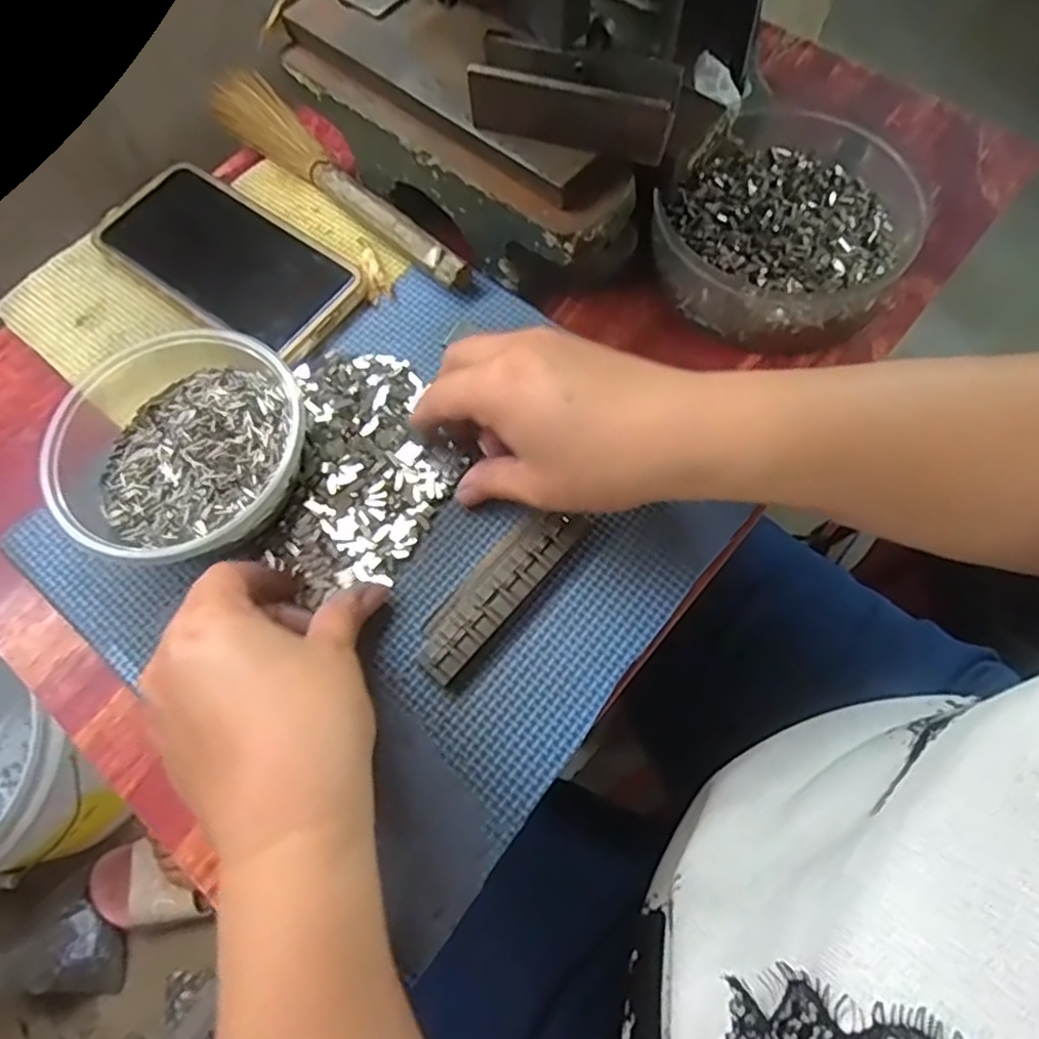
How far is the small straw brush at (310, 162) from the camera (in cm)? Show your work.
Edge pixels: (221, 77), (453, 287)
Physical span across the view ≈ 18.5 cm
Span in the image = √((453 - 221)² + (287 - 77)²) = 313 px
Focal length ≈ 690 px
Distance from the camera = focal length · physical span / span in the image = 690 · 18.5 / 313 = 40.8 cm
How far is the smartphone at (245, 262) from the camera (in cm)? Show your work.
Edge pixels: (131, 196), (334, 329)
Physical span across the view ≈ 13.6 cm
Span in the image = √((334 - 131)² + (329 - 196)²) = 243 px
Distance from the camera = focal length · physical span / span in the image = 690 · 13.6 / 243 = 38.6 cm
